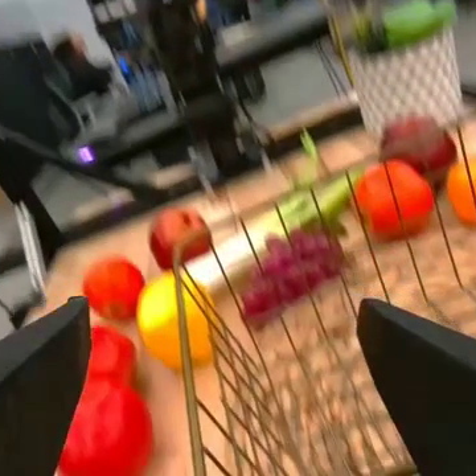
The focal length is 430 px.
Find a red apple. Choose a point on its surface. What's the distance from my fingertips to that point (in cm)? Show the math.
Where the fingertips would meet: pixel (233, 314), depth ~ 10.9 cm
Red apple: pixel (177, 224), depth ~ 50.7 cm
Ahead = object depth - fingertip depth = 50.7 - 10.9 = 39.8 cm
Right of the fingertips ~ -2.7 cm
Down from the fingertips ~ -3.9 cm
Straight-line distance = sqrt(ahead**2 + right**2 + down**2) = sqrt(39.8**2 + (-2.7)**2 + (-3.9)**2) = 40.1 cm
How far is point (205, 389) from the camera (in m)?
0.376
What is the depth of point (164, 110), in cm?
110.9
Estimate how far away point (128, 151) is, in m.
1.044
